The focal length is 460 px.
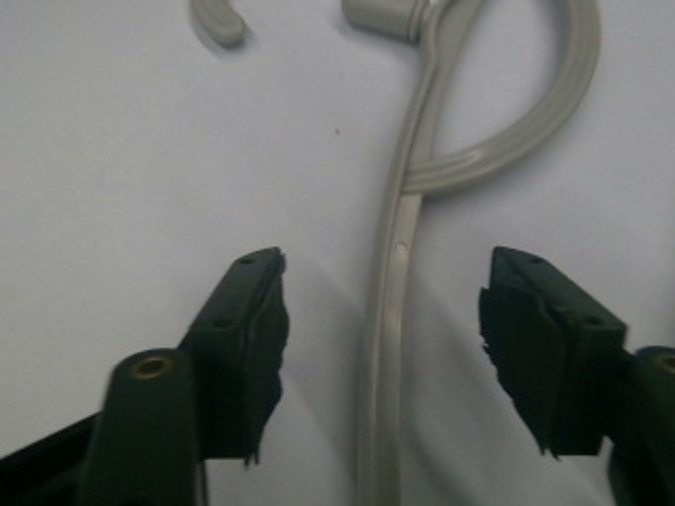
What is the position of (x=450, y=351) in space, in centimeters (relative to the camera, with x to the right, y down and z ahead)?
(2.9, 2.5, 11.5)

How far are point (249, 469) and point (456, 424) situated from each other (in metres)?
0.05

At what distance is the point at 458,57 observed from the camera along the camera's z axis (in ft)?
0.48

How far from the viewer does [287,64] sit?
14.7cm

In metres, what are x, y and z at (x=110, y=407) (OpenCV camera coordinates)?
(-0.028, 0.019, 0.056)

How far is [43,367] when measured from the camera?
0.378ft

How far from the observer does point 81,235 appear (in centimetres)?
12.8

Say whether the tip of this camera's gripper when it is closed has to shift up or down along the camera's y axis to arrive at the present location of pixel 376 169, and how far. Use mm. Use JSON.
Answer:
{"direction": "up", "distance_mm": 31}

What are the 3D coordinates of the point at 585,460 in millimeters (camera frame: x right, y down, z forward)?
(58, 48, 105)

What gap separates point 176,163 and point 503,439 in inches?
4.53

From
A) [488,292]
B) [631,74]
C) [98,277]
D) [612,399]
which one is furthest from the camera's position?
[631,74]

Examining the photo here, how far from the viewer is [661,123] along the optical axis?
138 millimetres

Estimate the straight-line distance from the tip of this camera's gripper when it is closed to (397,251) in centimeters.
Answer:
1.3

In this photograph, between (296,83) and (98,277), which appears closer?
(98,277)

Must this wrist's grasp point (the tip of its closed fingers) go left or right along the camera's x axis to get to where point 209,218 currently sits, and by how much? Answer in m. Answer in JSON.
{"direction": "left", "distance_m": 0.047}

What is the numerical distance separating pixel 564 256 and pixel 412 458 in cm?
6.7

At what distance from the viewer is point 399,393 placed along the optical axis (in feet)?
0.36

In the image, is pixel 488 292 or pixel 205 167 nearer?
pixel 488 292

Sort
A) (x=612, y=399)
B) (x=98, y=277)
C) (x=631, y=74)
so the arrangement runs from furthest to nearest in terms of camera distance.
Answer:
(x=631, y=74) → (x=98, y=277) → (x=612, y=399)

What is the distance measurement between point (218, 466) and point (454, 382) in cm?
5.9

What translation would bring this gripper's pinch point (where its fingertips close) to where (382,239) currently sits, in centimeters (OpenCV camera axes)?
(0.1, -1.0, 1.0)

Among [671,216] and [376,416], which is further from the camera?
[671,216]

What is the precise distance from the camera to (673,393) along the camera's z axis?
0.190 feet

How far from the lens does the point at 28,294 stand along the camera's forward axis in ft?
0.40

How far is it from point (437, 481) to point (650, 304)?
0.07 metres

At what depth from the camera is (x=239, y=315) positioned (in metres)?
0.07

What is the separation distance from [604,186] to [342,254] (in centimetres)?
7.9
